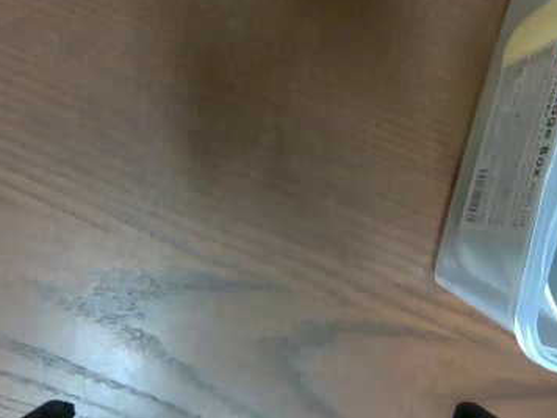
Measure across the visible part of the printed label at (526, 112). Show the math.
Physical size ≈ 7.4 cm
Opposite edges: (495, 227), (545, 47)
Size in pixels = √((545 − 495)² + (227 − 47)²) = 187 px
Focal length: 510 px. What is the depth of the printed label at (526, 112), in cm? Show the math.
Distance from the camera = focal length × physical size ÷ size in pixels = 510 × 7.4 ÷ 187 = 20.2 cm
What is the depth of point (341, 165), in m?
0.26
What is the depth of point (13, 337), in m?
0.26
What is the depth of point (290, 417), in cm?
28.0
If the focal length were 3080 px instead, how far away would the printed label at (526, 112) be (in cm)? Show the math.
Distance from the camera = focal length × physical size ÷ size in pixels = 3080 × 7.4 ÷ 187 = 121.9 cm
